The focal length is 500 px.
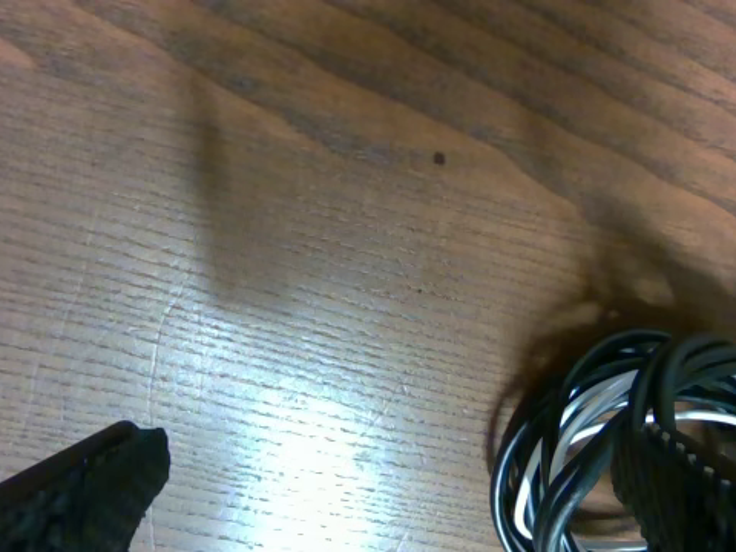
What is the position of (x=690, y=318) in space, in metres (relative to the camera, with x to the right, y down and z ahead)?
(0.114, 0.015, 0.170)

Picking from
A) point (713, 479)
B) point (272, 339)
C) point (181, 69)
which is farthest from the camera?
point (272, 339)

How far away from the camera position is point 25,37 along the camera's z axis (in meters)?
0.133

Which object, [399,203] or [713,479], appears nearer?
[713,479]

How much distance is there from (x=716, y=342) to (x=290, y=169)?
0.446ft

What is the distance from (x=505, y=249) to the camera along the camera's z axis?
0.158 metres

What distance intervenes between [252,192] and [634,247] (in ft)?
0.407

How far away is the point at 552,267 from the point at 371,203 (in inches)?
2.49

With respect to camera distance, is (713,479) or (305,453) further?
(305,453)

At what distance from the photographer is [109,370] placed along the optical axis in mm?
157

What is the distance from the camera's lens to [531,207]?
155mm

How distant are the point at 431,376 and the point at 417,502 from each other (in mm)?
50

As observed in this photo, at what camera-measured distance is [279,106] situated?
0.465 feet

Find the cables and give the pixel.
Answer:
(666, 361)

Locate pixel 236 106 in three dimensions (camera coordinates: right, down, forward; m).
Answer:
(-0.036, -0.047, 0.141)

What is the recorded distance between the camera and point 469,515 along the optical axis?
182 millimetres

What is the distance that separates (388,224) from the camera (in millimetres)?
153

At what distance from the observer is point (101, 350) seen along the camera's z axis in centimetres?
15.5
